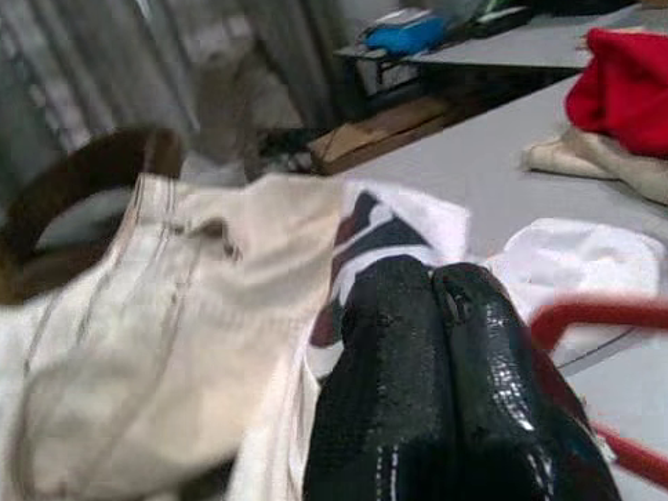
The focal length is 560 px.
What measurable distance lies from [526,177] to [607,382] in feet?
0.994

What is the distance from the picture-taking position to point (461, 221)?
0.405 m

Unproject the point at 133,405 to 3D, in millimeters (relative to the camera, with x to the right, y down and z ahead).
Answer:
(-106, 82, 312)

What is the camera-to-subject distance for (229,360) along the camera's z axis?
0.364m

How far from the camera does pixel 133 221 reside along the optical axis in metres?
0.519

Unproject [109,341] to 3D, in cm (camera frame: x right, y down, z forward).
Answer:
(-12.6, 5.1, 33.2)

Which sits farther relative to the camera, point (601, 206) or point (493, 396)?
point (601, 206)

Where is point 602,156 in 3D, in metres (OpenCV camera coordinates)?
(0.257, -0.090, 0.518)

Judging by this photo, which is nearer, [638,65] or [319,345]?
[319,345]

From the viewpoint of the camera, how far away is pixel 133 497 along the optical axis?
0.306 metres

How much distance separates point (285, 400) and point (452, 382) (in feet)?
0.879

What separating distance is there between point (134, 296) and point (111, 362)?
11.4 centimetres

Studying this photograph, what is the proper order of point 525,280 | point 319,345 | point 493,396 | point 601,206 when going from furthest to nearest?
point 601,206
point 525,280
point 319,345
point 493,396

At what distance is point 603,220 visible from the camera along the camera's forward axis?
0.458m

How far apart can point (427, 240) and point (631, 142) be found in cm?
25.7

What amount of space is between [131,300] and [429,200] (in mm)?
227

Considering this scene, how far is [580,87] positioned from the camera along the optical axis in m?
0.582

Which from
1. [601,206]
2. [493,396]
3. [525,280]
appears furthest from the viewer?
[601,206]

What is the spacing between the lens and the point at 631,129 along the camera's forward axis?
18.83 inches

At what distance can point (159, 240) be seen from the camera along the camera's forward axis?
503mm

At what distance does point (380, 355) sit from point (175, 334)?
1.034ft

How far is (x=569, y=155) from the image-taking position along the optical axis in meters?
0.558

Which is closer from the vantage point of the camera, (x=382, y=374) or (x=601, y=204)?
(x=382, y=374)
